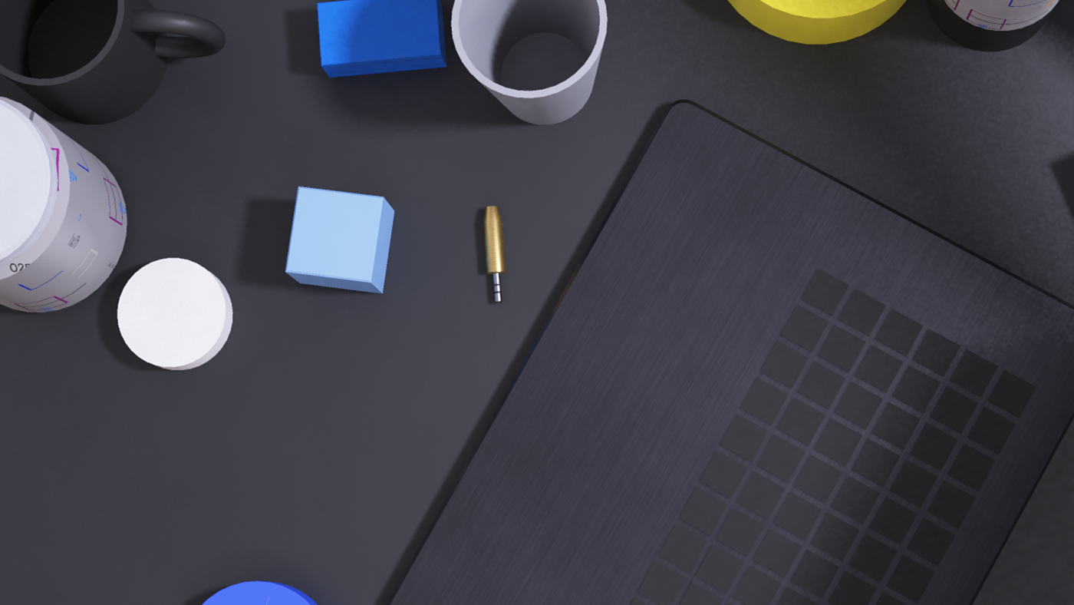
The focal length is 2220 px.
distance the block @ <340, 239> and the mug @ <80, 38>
17.2 centimetres
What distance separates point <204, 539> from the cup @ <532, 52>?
27.4 centimetres
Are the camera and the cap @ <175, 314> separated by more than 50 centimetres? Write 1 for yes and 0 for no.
1
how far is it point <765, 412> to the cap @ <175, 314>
27.5 centimetres
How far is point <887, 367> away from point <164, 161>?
35.2 centimetres
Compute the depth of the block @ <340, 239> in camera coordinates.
100.1 centimetres
